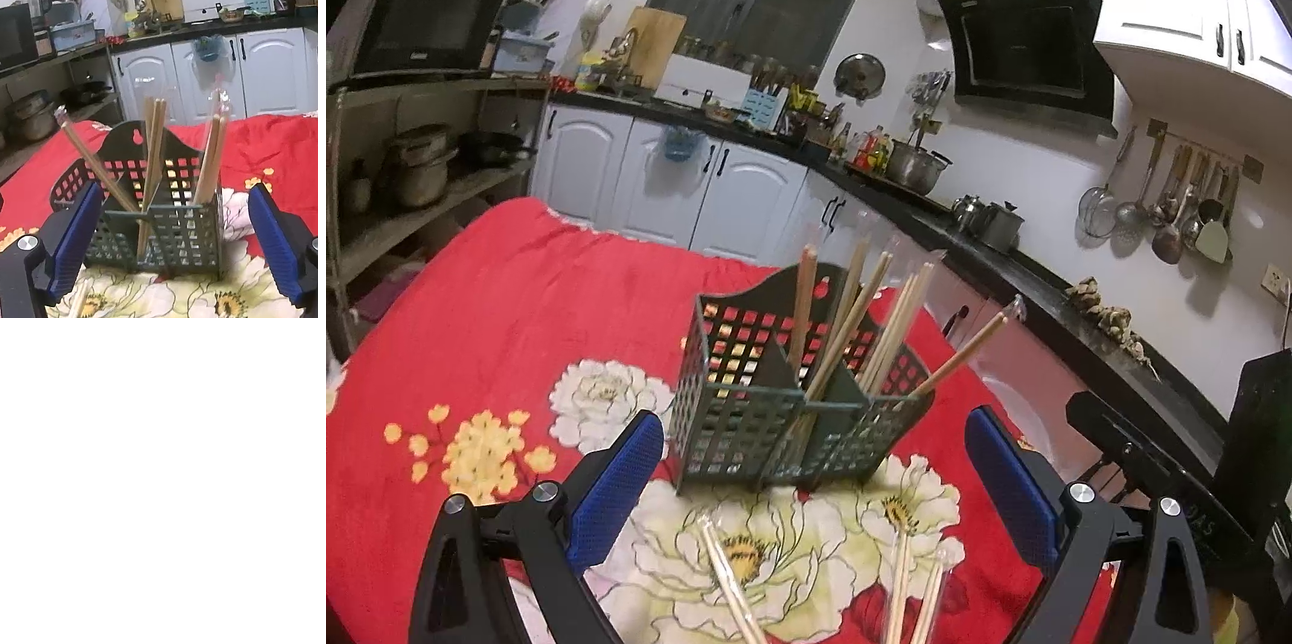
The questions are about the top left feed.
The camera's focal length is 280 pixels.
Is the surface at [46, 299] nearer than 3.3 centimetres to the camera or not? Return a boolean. False
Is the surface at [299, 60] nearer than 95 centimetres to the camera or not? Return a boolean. False
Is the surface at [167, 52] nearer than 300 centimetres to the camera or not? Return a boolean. True
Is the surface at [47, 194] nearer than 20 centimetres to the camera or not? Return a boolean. False
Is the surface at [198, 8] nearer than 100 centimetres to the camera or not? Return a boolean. False
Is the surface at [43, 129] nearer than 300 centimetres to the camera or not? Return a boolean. True
